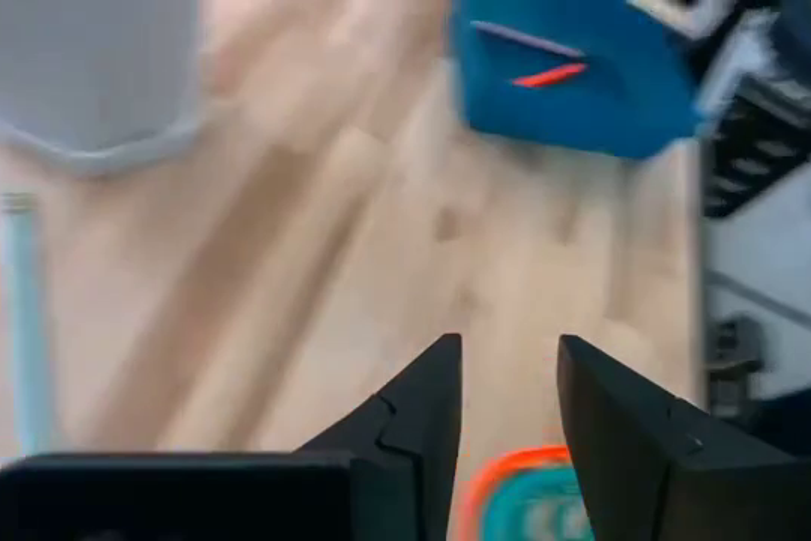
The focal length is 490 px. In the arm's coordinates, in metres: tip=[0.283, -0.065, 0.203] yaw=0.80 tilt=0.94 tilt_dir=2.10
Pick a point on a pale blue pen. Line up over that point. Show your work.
Pale blue pen: pixel (30, 367)
Where the gripper would land: (361, 488)
Error right in the picture ≈ -0.184 m
Error up in the picture ≈ 0.050 m
Picture right, in the arm's axes = (cos(yaw), sin(yaw)) = (cos(0.80), sin(0.80)) = (0.697, 0.717)
Picture up, in the arm's axes = (-sin(yaw), cos(yaw)) = (-0.717, 0.697)
Move = error right × picture right + error up × picture up = -0.184 × (0.697, 0.717) + 0.050 × (-0.717, 0.697) = (-0.164, -0.097) m
Goal = tip + move = (0.283, -0.065) + (-0.164, -0.097) = (0.119, -0.162) m
Distance to move = √((-0.164)² + (-0.097)²) = 0.191 m
Lined up before the move (within 0.02 m)? 0.191 ≥ 0.02, so no
